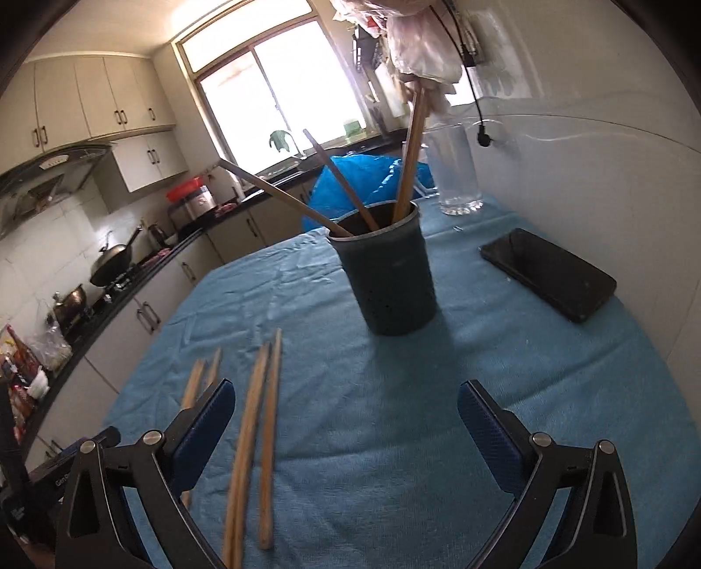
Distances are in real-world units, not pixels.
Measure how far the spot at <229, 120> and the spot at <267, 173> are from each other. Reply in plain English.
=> I'd say 60.9 cm.
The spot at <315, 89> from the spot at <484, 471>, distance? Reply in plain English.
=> Around 222.1 cm, point to point.
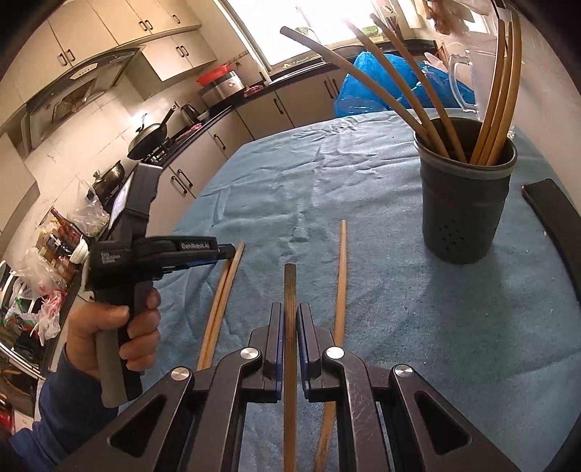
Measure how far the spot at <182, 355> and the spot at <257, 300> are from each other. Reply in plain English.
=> I'd say 11.4 cm.
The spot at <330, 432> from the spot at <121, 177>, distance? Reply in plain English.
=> Around 134.0 cm, point to point.
